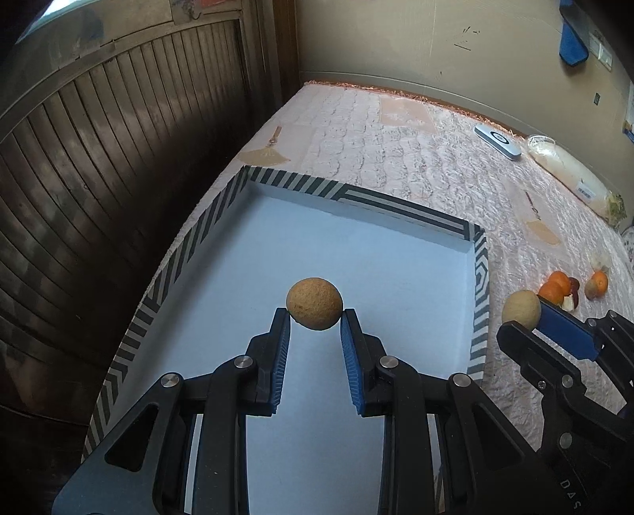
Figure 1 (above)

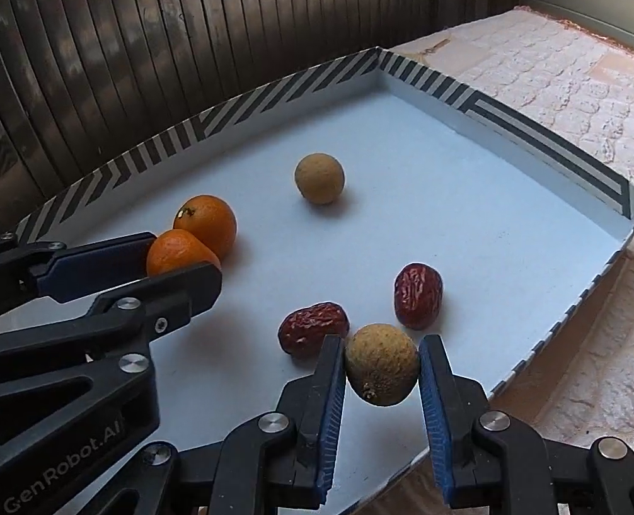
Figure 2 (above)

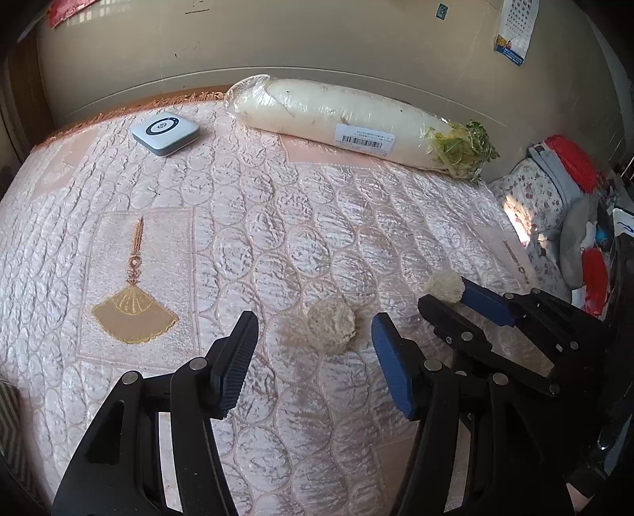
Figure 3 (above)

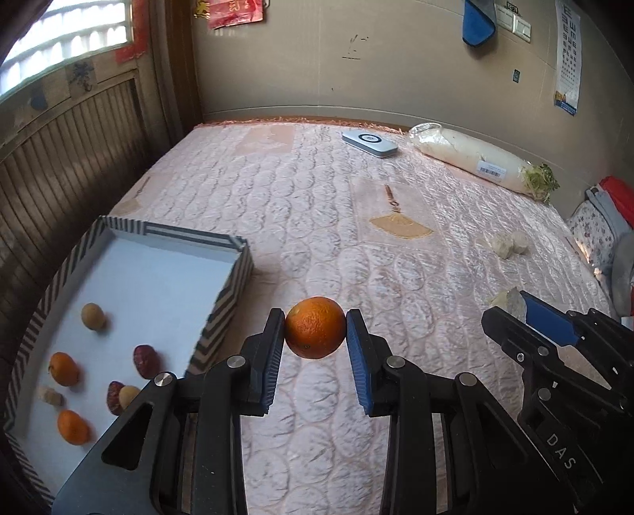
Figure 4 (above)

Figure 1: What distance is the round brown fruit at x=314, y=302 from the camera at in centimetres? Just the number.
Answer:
11.3
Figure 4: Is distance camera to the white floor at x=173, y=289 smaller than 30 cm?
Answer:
Yes
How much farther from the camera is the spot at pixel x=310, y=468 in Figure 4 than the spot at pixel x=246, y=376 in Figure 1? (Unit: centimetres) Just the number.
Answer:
4.2
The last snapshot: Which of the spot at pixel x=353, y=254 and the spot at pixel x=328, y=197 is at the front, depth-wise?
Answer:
spot at pixel x=353, y=254
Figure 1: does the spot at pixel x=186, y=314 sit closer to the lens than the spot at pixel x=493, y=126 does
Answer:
Yes
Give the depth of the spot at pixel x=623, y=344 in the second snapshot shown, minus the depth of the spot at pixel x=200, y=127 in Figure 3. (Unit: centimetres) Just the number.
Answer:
-9.1
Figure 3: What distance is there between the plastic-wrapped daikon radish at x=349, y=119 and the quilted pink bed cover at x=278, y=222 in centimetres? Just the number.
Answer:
12.6
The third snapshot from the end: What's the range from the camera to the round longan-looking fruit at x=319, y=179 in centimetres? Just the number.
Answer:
19.6
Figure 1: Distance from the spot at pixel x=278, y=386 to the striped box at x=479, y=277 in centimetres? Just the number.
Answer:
16.6
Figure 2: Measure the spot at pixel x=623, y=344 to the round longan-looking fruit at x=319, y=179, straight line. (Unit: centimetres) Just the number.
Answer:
17.1
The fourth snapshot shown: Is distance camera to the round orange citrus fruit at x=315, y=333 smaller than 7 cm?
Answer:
No
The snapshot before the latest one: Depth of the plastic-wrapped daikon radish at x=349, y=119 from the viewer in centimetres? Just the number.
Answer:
21.0
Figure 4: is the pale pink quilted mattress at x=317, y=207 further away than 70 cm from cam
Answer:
No
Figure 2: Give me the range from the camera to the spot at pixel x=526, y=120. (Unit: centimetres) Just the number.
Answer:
18.8
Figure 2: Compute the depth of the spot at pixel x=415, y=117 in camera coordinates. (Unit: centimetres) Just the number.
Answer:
25.6
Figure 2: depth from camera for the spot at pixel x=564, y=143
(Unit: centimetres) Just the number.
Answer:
17.3
